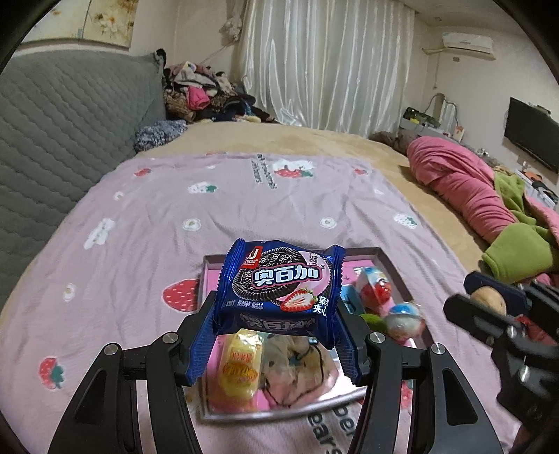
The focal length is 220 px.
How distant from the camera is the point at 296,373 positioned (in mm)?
192

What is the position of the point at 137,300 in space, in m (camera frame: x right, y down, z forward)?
(-0.201, 0.089, 0.257)

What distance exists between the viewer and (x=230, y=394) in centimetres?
17.3

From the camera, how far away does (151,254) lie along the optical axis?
325 mm

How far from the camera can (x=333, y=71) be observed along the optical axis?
183.9cm

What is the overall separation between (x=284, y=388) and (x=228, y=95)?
1.836 meters

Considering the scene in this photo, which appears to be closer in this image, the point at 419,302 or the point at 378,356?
the point at 378,356

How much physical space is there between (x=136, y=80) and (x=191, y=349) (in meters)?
1.320

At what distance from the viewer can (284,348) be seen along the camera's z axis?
210 millimetres

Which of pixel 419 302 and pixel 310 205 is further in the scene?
pixel 310 205

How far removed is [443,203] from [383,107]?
2.364 meters

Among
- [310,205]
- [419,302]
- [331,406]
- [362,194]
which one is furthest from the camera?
[362,194]

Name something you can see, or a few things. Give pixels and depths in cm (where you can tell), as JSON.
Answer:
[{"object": "blue cookie packet", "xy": [278, 290], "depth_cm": 10.2}, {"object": "lilac strawberry-print blanket", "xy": [245, 196], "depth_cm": 48.6}, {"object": "walnut", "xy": [487, 302]}, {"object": "pink tray", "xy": [210, 265], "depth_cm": 31.3}]

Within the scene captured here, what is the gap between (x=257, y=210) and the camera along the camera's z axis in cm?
44.3

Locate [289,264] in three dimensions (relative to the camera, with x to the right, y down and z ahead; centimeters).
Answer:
(0.7, 1.3, 11.4)

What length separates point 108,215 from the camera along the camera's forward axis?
37.7 centimetres

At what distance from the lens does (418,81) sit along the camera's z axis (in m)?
1.921

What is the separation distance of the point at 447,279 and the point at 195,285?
1.561 ft
